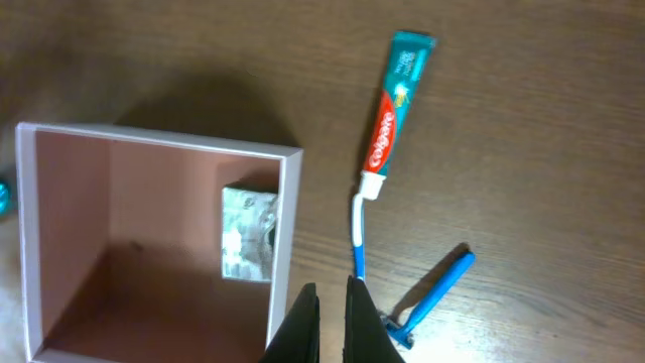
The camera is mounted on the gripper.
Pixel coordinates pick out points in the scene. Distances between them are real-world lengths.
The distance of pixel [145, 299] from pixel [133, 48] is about 10 inches.
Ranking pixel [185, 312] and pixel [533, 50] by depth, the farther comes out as pixel [185, 312].
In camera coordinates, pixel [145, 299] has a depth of 14 inches.
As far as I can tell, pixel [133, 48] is 12 inches from the camera.
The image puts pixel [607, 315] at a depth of 12 inches.
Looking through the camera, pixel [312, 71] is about 12 inches away.
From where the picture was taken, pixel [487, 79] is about 11 inches away.
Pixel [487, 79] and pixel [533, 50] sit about 2 inches from each other.
